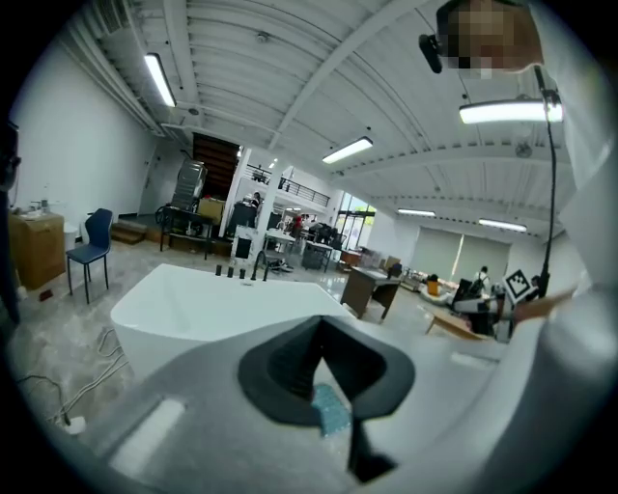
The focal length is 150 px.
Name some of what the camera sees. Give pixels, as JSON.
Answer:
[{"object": "mat", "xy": [332, 408]}]

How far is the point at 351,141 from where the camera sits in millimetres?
2796

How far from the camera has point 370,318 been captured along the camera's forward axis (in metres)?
2.711

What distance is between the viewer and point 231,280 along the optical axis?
51.79 inches

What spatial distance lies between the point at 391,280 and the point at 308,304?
185.9 centimetres

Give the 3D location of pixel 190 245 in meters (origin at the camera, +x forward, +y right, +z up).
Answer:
(3.223, -3.350, 0.019)

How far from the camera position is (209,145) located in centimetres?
343.2

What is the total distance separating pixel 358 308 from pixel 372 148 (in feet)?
11.032

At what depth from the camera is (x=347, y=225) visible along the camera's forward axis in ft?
23.105

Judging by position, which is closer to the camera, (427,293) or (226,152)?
(226,152)

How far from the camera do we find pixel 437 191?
3476 mm

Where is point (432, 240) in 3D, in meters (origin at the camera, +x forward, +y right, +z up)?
(5.897, 5.572, 0.266)

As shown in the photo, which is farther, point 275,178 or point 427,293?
point 427,293

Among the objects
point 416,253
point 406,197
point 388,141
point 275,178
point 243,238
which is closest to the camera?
point 388,141

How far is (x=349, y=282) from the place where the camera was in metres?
2.610

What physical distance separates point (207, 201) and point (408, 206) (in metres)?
6.681

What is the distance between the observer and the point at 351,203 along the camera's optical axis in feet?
22.599

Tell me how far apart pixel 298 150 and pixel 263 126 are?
1394 mm
